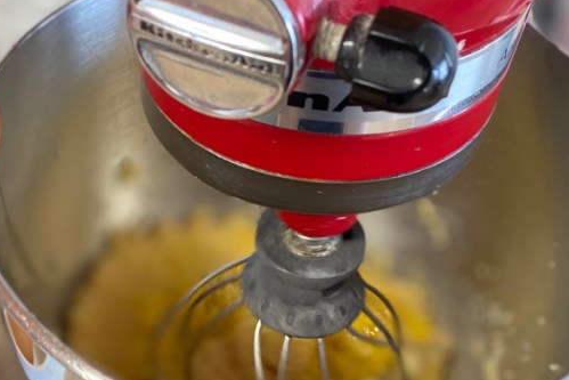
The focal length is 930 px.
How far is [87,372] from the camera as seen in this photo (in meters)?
0.32

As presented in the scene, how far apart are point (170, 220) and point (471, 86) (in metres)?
0.32

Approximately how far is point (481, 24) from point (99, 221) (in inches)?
13.3

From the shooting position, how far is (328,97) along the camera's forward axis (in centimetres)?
30

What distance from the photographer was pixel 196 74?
0.27 m

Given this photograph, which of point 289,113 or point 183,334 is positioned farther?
point 183,334

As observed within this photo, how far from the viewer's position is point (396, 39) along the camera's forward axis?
10.0 inches

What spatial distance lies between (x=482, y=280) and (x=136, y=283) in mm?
215

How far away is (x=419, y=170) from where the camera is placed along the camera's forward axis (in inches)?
13.0

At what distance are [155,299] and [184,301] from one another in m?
0.06

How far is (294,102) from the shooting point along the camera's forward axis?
30 centimetres

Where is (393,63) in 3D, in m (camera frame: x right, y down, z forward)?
(0.03, -0.03, 0.25)

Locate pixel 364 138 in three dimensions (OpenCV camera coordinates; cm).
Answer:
(3, -2, 31)

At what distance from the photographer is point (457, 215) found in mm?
572

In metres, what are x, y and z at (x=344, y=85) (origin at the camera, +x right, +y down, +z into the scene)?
(0.02, -0.03, 0.30)

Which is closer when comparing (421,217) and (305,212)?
(305,212)

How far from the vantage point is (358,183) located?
0.32 m

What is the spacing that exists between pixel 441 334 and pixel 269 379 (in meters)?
0.15

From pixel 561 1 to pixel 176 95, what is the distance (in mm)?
692

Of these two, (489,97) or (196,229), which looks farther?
(196,229)

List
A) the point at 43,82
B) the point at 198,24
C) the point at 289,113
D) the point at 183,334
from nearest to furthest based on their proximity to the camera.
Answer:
the point at 198,24
the point at 289,113
the point at 43,82
the point at 183,334

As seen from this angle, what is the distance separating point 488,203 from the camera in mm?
550

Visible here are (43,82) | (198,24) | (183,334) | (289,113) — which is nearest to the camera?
(198,24)
